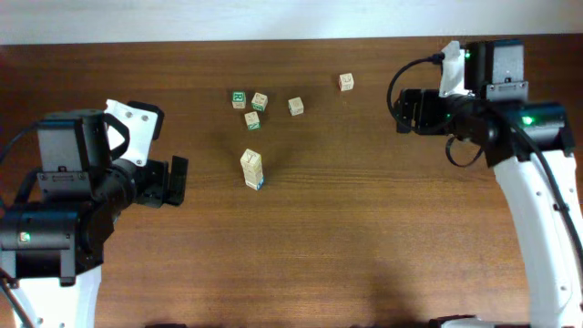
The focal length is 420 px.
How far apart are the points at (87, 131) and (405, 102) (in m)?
0.432
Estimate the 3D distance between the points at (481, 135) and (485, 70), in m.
0.088
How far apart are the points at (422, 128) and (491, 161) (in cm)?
15.2
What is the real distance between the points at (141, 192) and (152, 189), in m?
0.014
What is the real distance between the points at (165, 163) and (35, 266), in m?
0.203
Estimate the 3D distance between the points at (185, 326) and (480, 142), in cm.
54.6
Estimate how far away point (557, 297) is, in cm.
39.9
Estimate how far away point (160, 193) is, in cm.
53.9
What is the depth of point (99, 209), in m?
0.396
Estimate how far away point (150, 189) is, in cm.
53.9
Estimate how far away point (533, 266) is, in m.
0.433
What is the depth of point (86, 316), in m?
0.383
